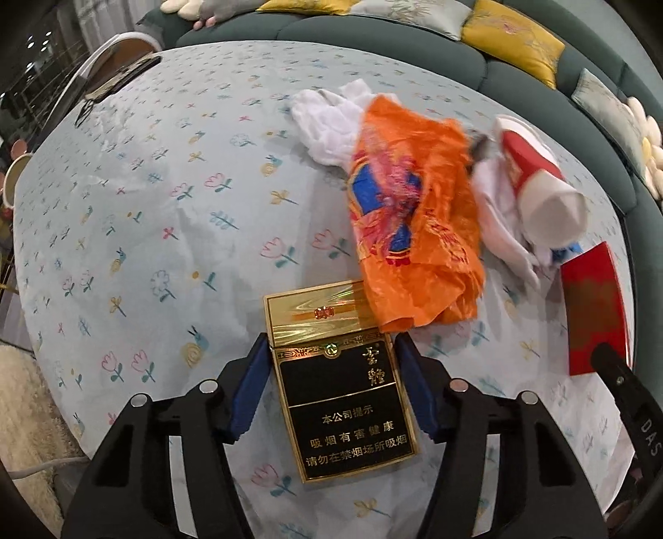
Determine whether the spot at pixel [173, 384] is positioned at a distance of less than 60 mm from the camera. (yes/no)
No
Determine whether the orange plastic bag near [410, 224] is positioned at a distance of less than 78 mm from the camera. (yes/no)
No
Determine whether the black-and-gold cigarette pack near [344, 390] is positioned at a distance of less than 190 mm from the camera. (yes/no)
Yes
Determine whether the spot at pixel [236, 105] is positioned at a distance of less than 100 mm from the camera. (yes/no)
No
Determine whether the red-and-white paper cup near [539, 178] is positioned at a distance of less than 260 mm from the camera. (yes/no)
Yes
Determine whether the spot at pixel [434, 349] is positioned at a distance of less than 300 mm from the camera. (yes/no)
Yes
